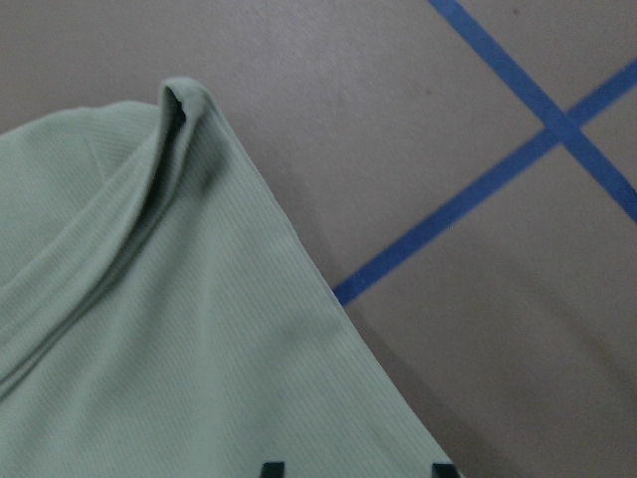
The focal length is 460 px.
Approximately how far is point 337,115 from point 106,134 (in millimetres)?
118

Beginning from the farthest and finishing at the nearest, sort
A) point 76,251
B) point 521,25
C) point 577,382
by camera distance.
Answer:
point 76,251
point 521,25
point 577,382

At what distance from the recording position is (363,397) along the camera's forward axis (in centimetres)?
20.0

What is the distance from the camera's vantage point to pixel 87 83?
0.248 m

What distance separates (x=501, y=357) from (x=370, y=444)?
6.7 cm

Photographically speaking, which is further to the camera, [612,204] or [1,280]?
[1,280]

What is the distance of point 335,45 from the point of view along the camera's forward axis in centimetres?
22.8

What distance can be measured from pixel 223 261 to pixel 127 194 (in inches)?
2.37

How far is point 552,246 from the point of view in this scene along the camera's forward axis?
201 mm

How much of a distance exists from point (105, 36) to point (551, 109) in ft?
0.760

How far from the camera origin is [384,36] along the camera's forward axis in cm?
22.5

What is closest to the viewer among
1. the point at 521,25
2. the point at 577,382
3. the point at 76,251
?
the point at 577,382

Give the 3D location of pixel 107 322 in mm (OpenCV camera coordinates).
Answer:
(-103, 41, 224)

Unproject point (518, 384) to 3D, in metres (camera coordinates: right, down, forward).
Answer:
(0.085, 0.063, 0.196)

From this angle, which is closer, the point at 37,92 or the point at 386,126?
the point at 386,126

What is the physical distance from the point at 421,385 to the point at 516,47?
0.528 feet

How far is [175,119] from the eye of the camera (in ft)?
0.736

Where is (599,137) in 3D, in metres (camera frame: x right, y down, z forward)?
(0.124, -0.044, 0.203)

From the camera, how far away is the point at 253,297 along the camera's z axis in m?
0.213

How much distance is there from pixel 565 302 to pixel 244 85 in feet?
0.596

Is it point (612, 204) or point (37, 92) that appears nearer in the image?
point (612, 204)

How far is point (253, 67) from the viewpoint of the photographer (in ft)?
0.767

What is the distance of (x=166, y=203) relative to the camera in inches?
8.81
